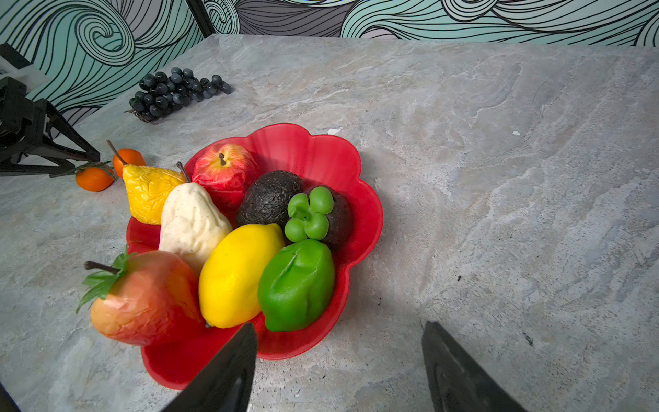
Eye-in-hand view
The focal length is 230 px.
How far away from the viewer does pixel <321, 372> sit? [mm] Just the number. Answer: 185
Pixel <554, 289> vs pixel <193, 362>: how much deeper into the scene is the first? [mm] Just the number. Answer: 32
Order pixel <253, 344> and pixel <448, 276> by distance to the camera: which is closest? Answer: pixel <253, 344>
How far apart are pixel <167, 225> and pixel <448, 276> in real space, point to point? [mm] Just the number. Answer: 254
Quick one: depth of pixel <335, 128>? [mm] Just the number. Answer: 362
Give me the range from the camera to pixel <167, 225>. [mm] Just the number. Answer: 201
